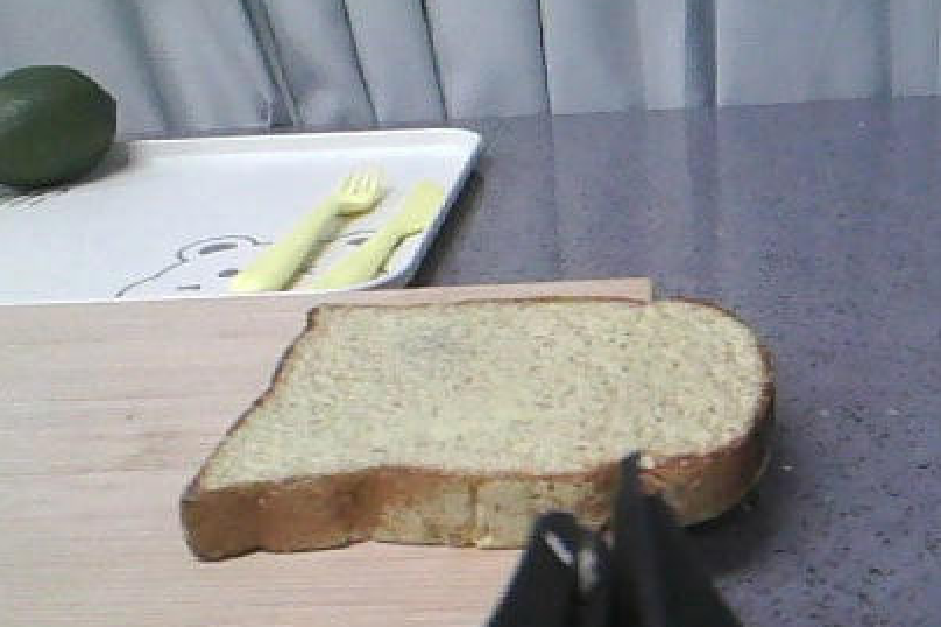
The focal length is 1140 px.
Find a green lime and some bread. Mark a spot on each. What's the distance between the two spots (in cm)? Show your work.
Green lime: pixel (40, 127), depth: about 63.5 cm
Bread: pixel (413, 423), depth: about 29.5 cm
Offset across the image: about 28.2 cm
Depth offset = 63.5 - 29.5 = 34.0 cm
Distance = sqrt(offset across the image^2 + depth offset^2) = sqrt(28.2^2 + 34.0^2) = 44.2 cm
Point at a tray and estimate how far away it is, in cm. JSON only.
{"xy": [175, 213], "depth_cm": 60.0}
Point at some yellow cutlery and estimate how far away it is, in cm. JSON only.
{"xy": [362, 189], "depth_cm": 59.6}
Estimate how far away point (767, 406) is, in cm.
29.2
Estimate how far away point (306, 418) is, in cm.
30.2
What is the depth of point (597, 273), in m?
0.488
